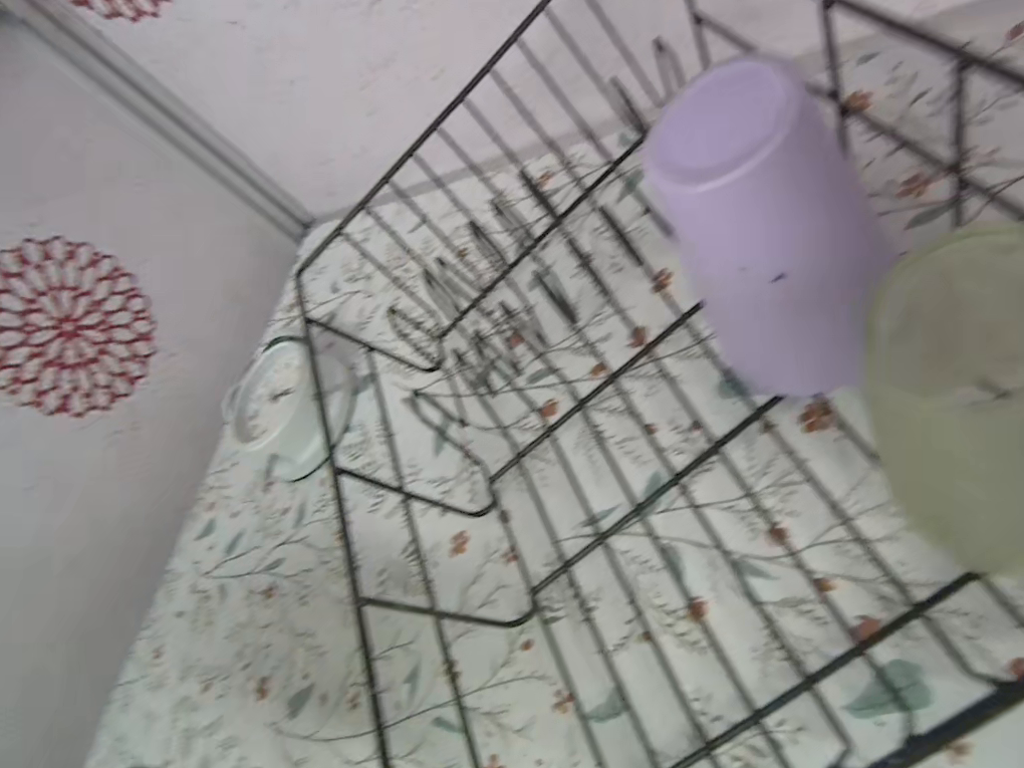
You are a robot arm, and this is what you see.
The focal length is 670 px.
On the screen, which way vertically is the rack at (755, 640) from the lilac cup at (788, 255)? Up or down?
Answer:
Down.
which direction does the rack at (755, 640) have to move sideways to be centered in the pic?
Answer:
Left.
